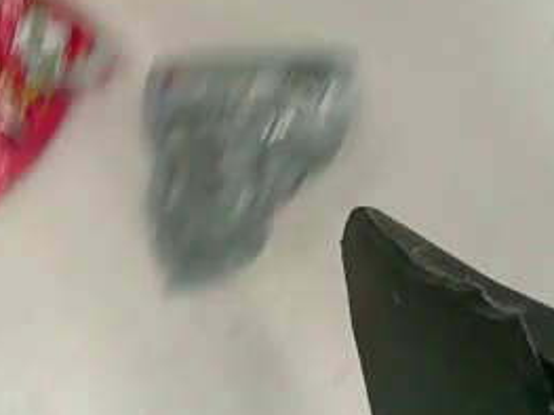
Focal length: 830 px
Quick one: depth of the silver-grey packet at (241, 144)? Tell me briefly.
Answer:
Looks like 13.4 inches.
Please verify whether the lens is less than 30 inches from point (133, 129). Answer yes or no.
Answer:
Yes
